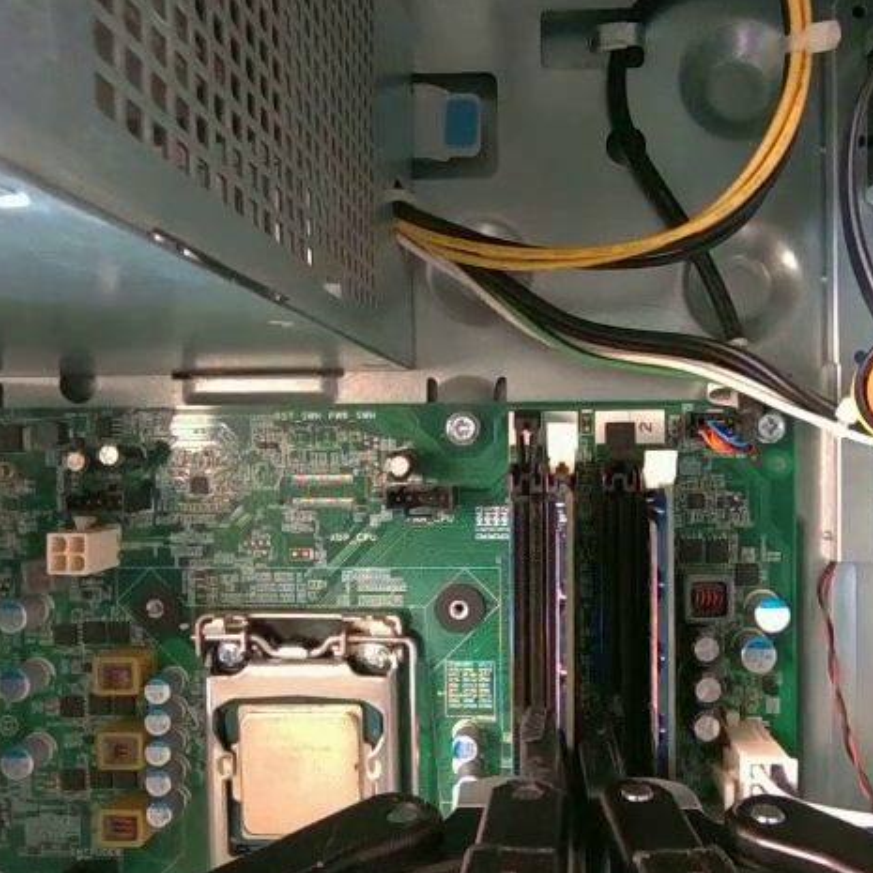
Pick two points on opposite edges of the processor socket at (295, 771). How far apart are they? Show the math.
Physical size ≈ 3.1 cm
Edges: (235, 771), (363, 771)
Size in the image = 363 - 235 = 128 px
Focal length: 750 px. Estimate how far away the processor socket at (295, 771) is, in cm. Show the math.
Distance = focal length × physical size / size in the image = 750 × 3.1 / 128 = 18.2 cm
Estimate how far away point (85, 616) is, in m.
0.182
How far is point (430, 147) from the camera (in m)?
0.187
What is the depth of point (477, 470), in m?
0.178
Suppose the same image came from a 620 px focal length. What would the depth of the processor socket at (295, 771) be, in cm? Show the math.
Distance = focal length × physical size / size in the image = 620 × 3.1 / 128 = 15.0 cm
